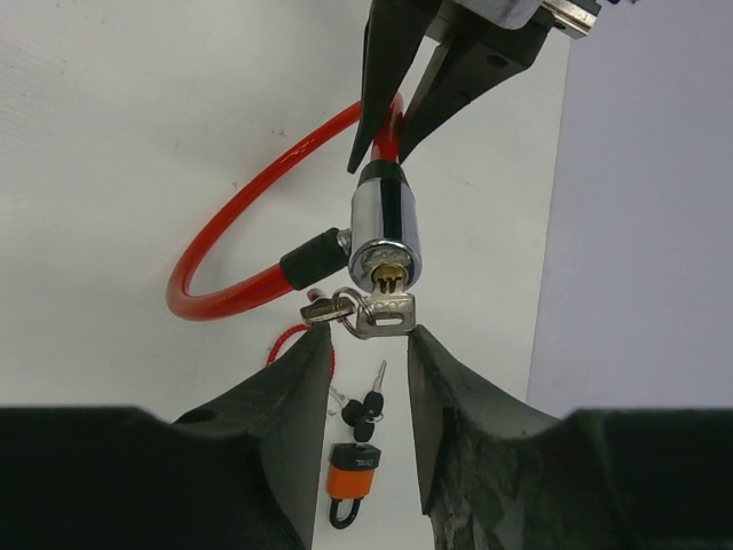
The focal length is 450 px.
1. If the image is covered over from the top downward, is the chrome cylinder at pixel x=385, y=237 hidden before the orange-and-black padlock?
yes
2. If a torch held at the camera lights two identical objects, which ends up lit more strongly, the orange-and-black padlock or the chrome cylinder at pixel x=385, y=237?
the chrome cylinder
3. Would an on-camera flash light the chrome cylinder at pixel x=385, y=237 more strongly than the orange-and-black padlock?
yes
